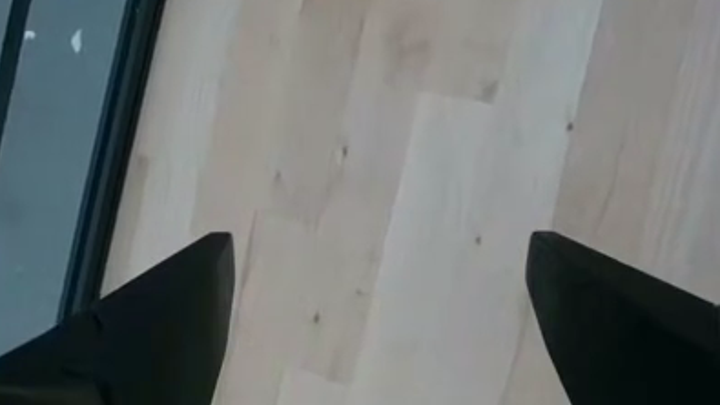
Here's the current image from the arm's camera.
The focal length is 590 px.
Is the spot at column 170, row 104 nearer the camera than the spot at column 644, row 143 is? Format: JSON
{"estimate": false}
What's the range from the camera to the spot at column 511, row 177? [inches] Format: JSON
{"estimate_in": 14.0}
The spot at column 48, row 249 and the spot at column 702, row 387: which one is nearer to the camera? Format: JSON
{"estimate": "spot at column 702, row 387"}
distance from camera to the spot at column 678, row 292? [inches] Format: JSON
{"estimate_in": 3.2}
